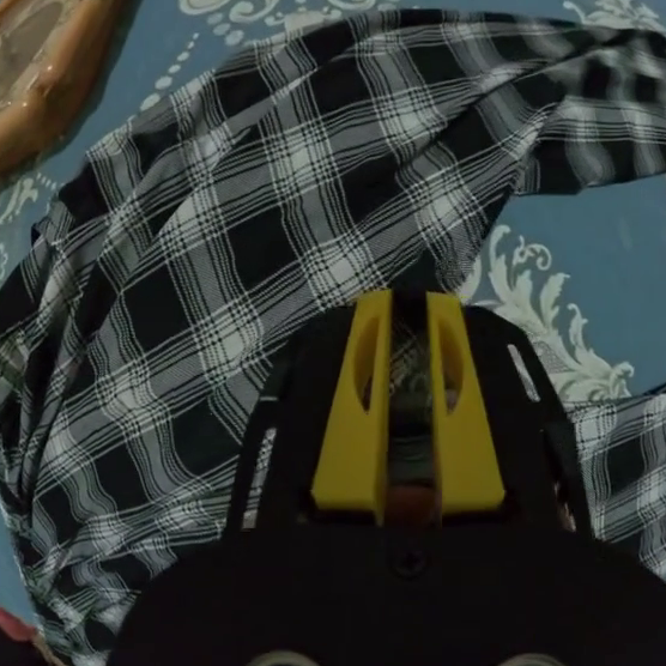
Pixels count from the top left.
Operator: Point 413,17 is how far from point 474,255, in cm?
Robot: 23.1 centimeters
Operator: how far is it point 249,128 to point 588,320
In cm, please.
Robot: Best guess: 30.3 centimeters.
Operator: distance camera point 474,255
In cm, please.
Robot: The camera is 22.2 centimeters from point 474,255.
